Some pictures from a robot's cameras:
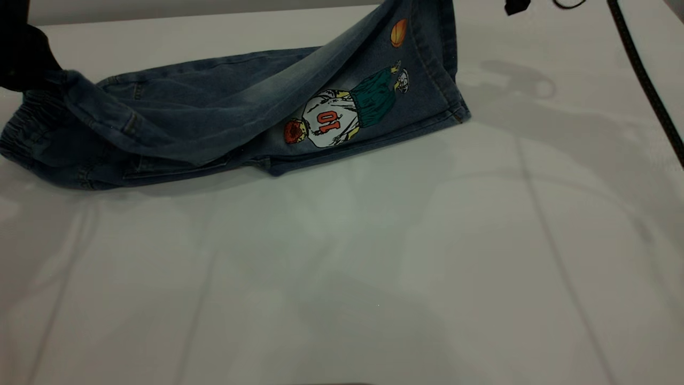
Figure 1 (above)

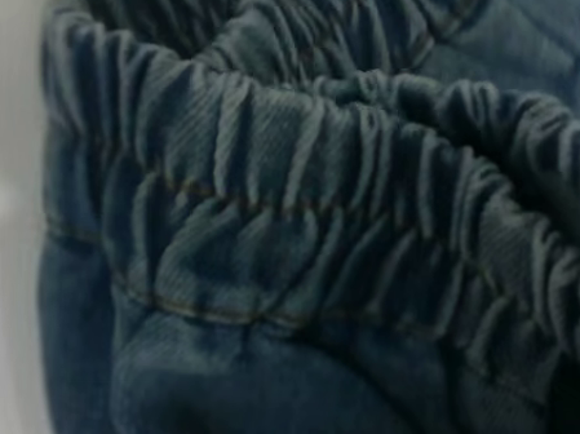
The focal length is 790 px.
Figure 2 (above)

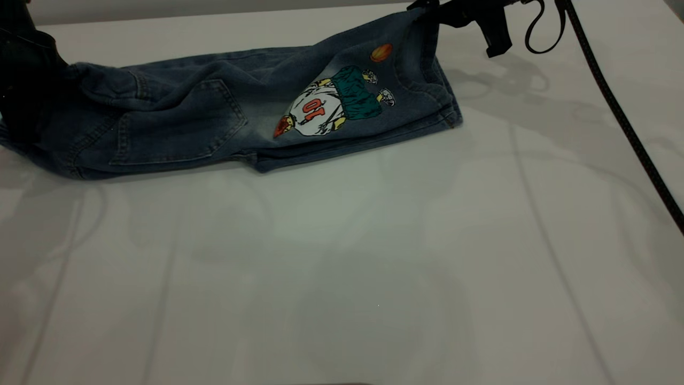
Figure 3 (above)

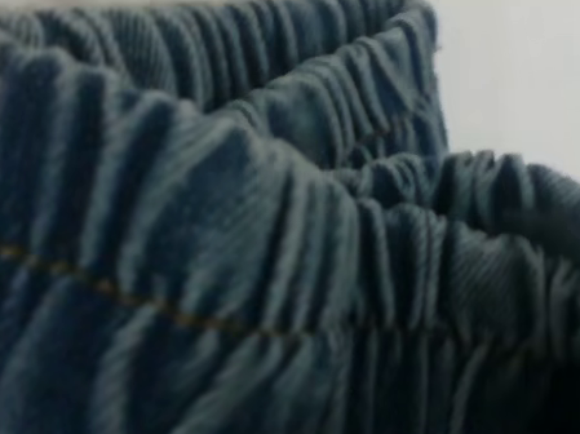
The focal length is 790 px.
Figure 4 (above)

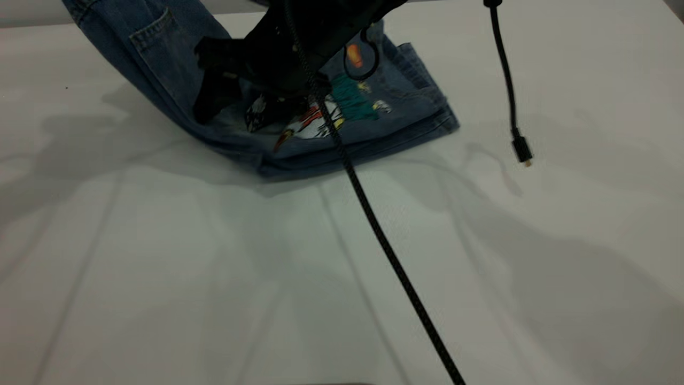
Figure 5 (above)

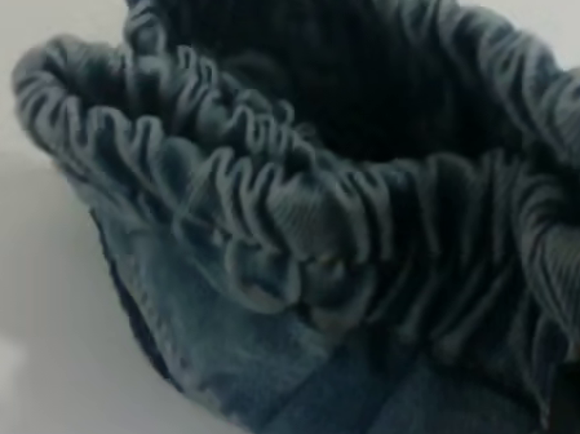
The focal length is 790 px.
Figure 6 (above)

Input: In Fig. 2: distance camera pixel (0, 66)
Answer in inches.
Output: 6.0
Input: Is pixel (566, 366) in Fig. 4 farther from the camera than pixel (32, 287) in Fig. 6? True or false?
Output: false
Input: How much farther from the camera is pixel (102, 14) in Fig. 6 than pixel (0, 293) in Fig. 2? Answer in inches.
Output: 6.4
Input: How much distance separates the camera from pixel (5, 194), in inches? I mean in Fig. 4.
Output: 3.7
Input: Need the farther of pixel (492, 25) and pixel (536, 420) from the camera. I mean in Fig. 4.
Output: pixel (492, 25)
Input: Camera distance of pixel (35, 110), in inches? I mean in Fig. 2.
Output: 6.1
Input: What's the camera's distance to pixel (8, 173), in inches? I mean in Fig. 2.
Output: 6.0
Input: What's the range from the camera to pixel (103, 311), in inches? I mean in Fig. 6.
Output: 10.9
